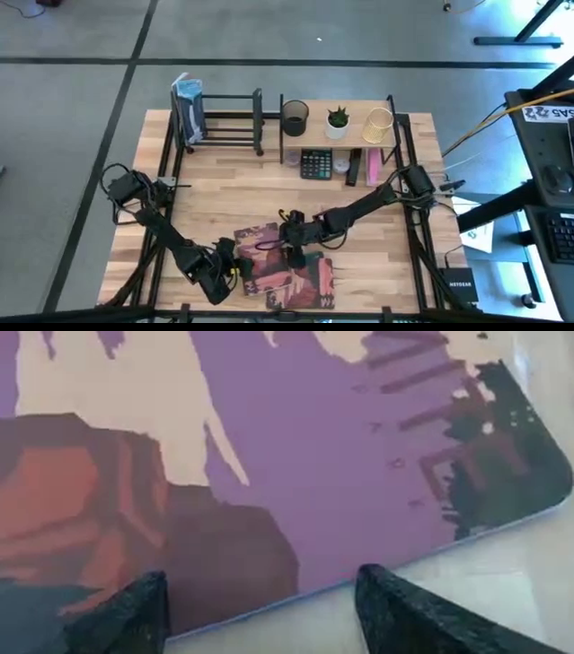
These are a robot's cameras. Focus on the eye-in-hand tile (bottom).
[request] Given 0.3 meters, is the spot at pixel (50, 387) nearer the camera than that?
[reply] yes
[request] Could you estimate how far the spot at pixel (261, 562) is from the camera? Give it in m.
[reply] approx. 0.106 meters
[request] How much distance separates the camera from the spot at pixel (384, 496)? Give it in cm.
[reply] approx. 11.2 centimeters
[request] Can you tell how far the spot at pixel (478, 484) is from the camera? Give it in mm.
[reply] approx. 113 millimeters
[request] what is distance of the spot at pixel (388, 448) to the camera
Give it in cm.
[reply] approx. 11.7 centimeters
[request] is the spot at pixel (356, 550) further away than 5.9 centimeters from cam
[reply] yes
